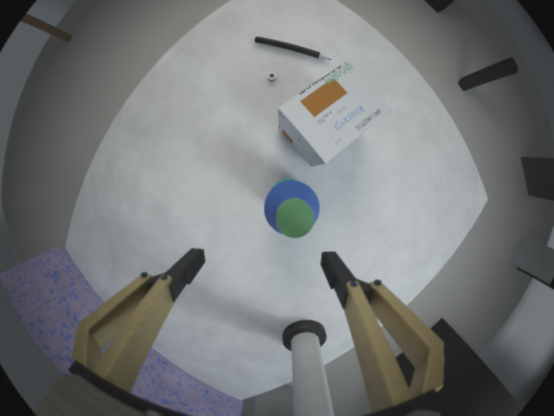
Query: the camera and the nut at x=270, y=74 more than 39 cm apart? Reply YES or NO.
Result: NO
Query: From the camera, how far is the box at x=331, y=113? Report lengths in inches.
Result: 7.3 in
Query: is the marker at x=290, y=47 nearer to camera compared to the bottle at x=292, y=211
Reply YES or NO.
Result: NO
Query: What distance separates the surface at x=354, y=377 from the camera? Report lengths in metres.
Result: 1.303 m
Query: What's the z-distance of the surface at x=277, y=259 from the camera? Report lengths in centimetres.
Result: 31.8 cm
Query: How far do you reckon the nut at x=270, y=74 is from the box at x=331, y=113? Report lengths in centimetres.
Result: 15.2 cm
